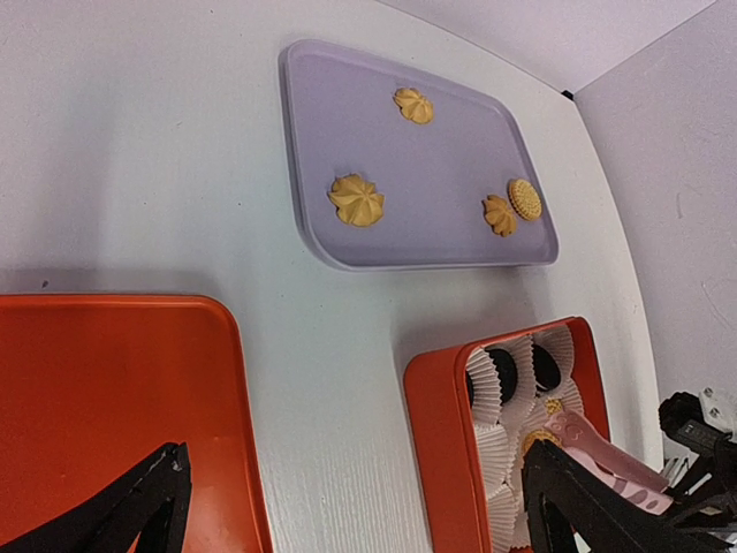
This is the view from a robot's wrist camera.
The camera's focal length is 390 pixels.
Between the spot at pixel (569, 432) and the orange lid at (105, 403), which is at greater depth? the spot at pixel (569, 432)
Between the spot at pixel (215, 365) and the spot at pixel (527, 342), which is at greater depth? the spot at pixel (527, 342)
Between the spot at pixel (396, 395) and the lavender tray at (449, 173), which is at greater depth? the lavender tray at (449, 173)
Between the spot at pixel (586, 479) and the spot at pixel (589, 168), which is at greater depth? the spot at pixel (589, 168)
